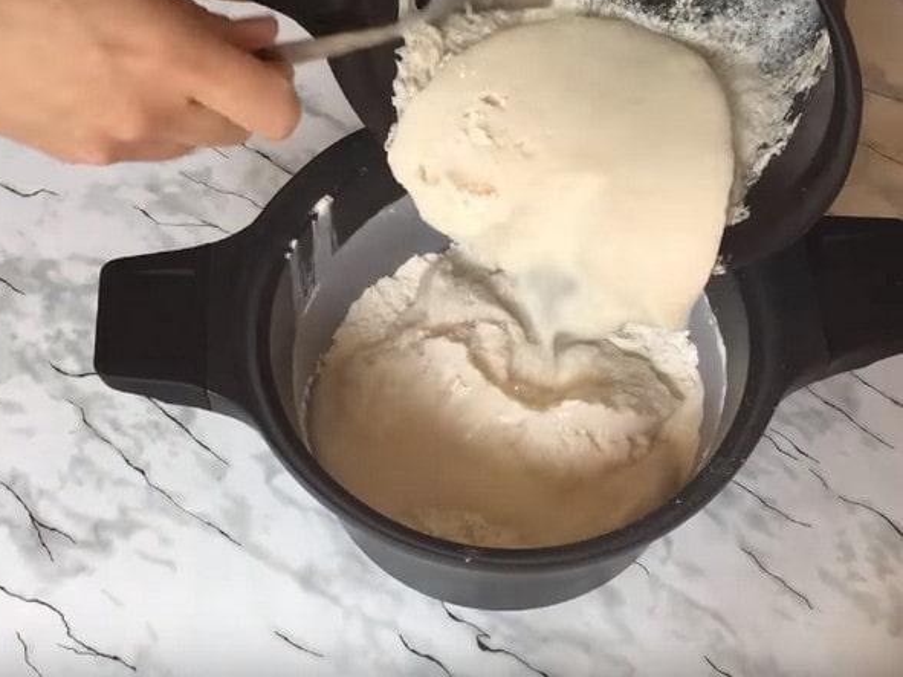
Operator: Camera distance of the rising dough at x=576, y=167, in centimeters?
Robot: 75.4
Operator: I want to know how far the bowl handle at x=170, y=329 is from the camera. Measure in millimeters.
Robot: 792
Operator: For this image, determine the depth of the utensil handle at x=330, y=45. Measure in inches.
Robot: 30.0
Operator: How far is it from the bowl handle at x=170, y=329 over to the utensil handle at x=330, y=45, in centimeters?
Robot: 13.1
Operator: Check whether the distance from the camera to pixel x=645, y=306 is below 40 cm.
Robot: No
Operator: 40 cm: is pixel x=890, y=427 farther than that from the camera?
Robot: Yes
